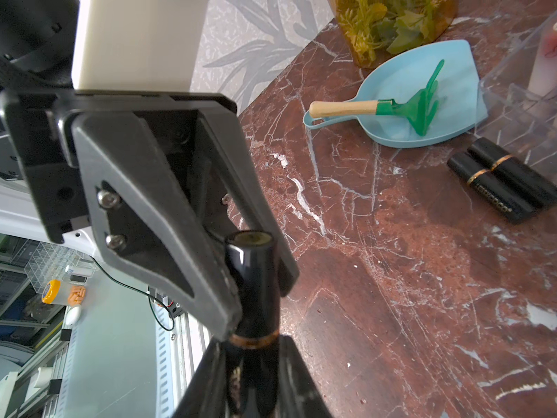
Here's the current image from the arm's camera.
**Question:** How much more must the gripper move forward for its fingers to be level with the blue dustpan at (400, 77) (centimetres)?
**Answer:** ~32.3 cm

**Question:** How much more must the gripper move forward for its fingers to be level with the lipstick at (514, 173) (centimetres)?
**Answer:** ~14.3 cm

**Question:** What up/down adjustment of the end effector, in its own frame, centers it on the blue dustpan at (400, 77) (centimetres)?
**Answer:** 9.7 cm up

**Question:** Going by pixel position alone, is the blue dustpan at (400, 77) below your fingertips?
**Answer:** no

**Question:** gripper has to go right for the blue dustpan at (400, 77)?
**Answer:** yes

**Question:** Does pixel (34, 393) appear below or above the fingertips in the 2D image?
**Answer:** below

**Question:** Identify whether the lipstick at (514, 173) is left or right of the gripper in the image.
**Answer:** right

